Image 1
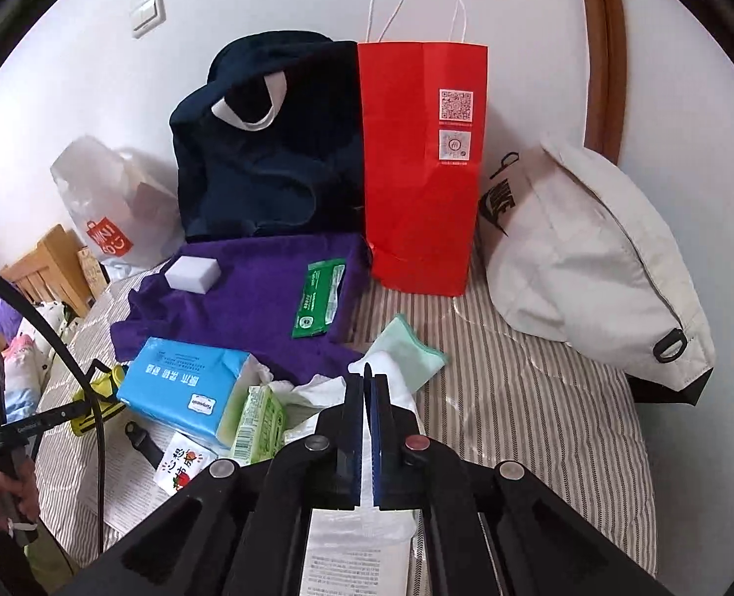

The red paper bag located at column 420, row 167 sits two hundred fifty-two millimetres from the camera.
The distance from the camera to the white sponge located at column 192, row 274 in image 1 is three hundred ninety-five millimetres.
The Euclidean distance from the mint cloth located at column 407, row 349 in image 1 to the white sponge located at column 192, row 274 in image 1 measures three hundred twenty-nine millimetres.
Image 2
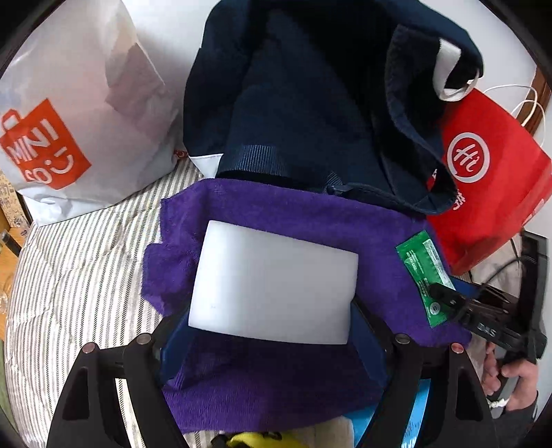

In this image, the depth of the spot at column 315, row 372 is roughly one hundred forty-three millimetres.
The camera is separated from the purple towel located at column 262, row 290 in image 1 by three hundred ninety-seven millimetres.
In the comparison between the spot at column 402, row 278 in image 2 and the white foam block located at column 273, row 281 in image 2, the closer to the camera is the white foam block located at column 273, row 281 in image 2.
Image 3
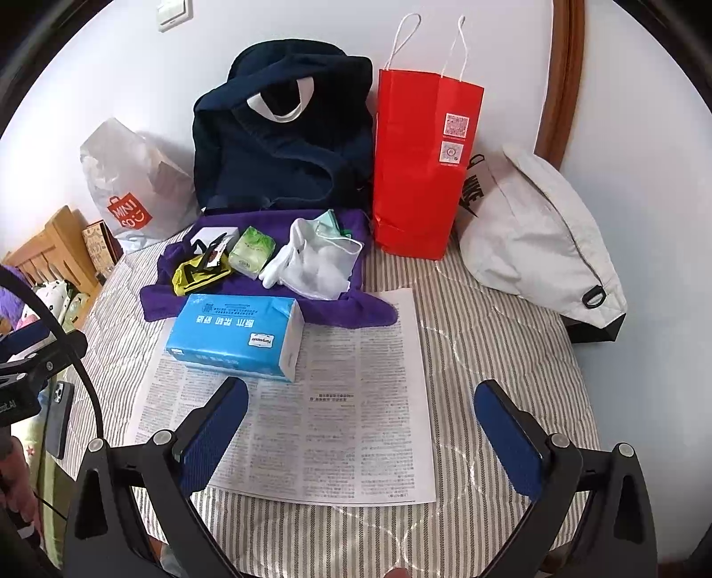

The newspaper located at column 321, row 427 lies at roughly two hundred sixty-four millimetres from the camera.
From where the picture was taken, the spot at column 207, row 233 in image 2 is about ninety-three millimetres away.
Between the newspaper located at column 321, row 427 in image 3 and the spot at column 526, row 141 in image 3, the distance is six hundred eighty-eight millimetres.
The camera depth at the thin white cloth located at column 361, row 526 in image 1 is one hundred eighty-four millimetres.
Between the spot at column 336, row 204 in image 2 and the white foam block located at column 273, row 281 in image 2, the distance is one hundred sixty-one millimetres.
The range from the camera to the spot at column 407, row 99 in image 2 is one hundred sixty-eight millimetres.
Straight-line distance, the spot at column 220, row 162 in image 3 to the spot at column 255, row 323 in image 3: four hundred seventeen millimetres.
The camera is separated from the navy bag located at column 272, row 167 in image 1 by three hundred seventy-six millimetres.
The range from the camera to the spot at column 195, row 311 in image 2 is eighty-three millimetres.
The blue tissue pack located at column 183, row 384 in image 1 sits two hundred thirty-one millimetres from the camera.
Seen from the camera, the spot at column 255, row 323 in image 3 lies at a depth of two hundred eighty millimetres.
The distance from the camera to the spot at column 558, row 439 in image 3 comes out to sixty-one millimetres.
